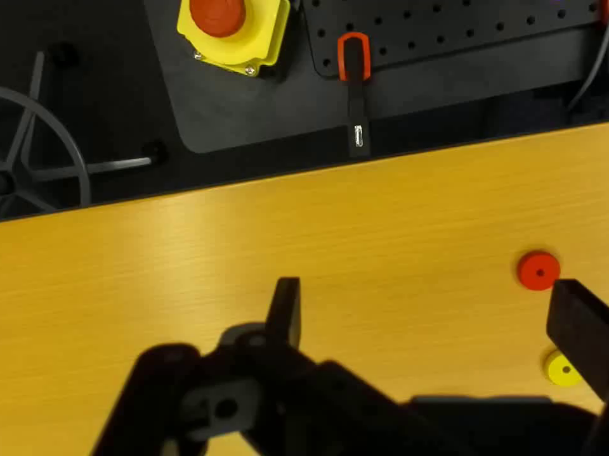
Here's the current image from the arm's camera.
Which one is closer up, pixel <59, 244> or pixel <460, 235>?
Pixel <460, 235>.
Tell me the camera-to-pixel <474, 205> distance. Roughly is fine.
414 mm.
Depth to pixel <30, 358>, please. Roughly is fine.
533 mm.
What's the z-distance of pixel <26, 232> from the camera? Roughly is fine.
494 mm.
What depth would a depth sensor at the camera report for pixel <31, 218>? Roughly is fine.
489 mm.
